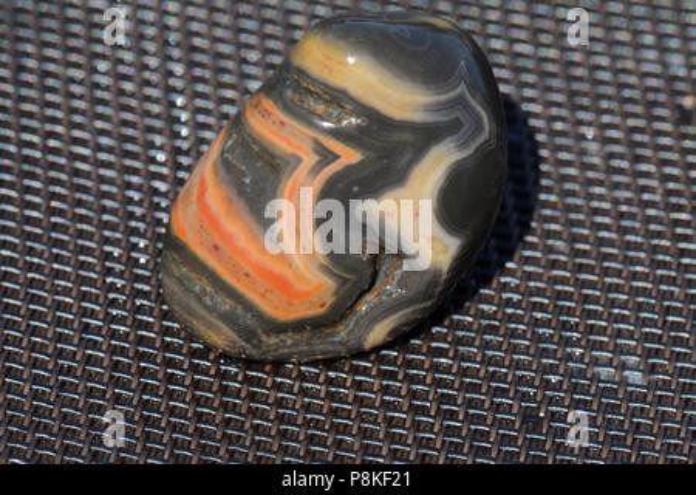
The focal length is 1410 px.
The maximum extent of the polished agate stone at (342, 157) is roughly 4 cm.
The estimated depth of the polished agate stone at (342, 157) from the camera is 13 cm.
